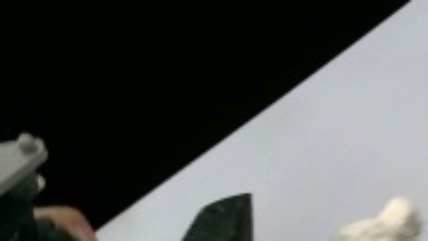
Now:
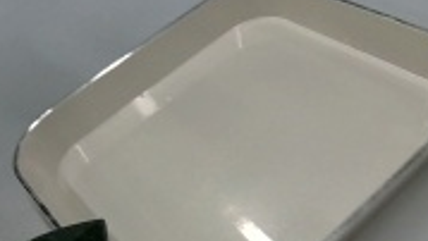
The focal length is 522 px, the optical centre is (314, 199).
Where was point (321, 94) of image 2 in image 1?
out of view
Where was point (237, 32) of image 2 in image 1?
out of view
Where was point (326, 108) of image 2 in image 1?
out of view
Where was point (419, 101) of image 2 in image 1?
out of view
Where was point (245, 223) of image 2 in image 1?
out of view
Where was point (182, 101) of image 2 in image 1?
out of view
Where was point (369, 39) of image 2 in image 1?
out of view
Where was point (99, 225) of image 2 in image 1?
on the gripper
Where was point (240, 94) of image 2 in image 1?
out of view
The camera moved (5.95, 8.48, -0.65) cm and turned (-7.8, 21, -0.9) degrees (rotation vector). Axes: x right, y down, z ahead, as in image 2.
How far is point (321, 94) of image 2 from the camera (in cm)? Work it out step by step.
In image 1: out of view, so can't triangulate
Estimated depth ≈ 22.0 cm
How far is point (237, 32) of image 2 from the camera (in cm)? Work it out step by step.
In image 1: out of view, so can't triangulate
Estimated depth ≈ 26.4 cm
